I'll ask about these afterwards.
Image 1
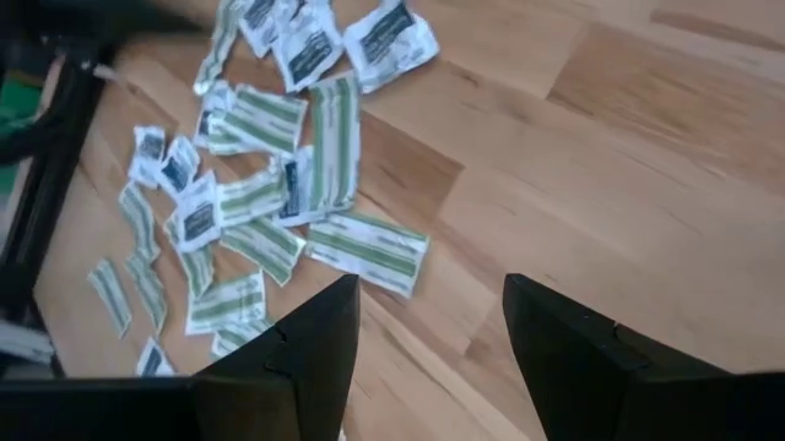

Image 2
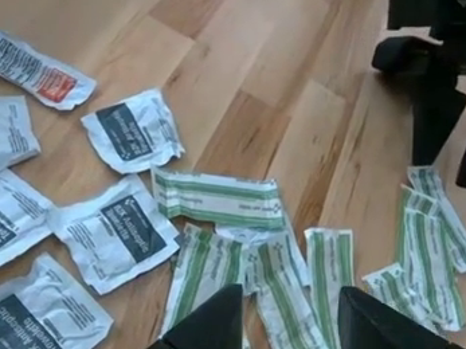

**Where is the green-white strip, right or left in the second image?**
Right

